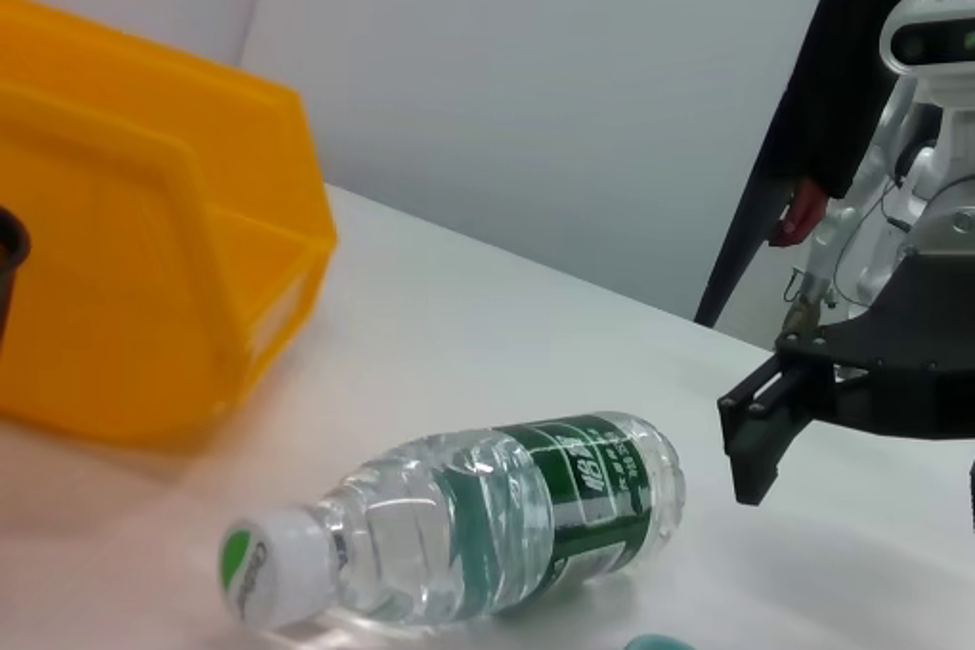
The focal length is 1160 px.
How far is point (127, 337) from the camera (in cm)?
39.8
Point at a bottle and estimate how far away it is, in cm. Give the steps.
Pixel: (452, 526)
Edge pixels: (436, 437), (466, 618)
Span in pixels = √((466 − 436)² + (618 − 437)²) = 183 px
Real span ≈ 5.7 cm
Distance from the camera = focal length × real span ÷ span in pixels = 1160 × 5.7 ÷ 183 = 36.1 cm
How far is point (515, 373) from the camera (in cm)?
60.9
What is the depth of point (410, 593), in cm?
35.3
